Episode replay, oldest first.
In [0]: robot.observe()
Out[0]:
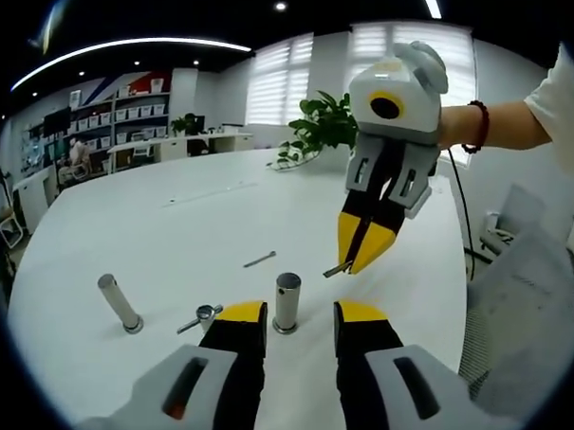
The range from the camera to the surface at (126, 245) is 25.3 centimetres.
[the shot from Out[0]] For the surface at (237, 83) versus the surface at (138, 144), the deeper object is the surface at (237, 83).
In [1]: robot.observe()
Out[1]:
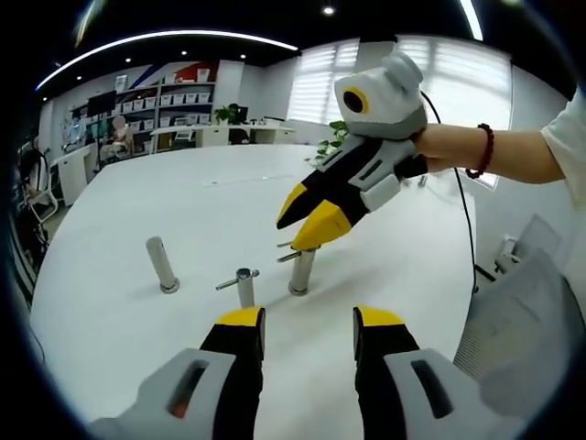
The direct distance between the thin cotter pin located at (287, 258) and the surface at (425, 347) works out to 19.1 centimetres.
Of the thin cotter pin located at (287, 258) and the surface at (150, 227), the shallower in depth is the thin cotter pin located at (287, 258).
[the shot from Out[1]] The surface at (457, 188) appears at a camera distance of 120.4 centimetres.
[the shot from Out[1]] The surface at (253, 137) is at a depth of 379.0 centimetres.
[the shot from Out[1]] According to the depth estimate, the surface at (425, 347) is 15.6 centimetres from the camera.
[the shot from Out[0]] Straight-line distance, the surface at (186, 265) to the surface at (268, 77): 418.1 centimetres.
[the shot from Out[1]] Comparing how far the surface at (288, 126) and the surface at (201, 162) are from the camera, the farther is the surface at (288, 126).
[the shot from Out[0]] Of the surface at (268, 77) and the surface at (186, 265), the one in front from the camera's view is the surface at (186, 265).
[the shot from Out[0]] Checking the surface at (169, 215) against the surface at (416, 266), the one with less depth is the surface at (416, 266).
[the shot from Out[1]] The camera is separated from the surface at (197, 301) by 17.4 centimetres.
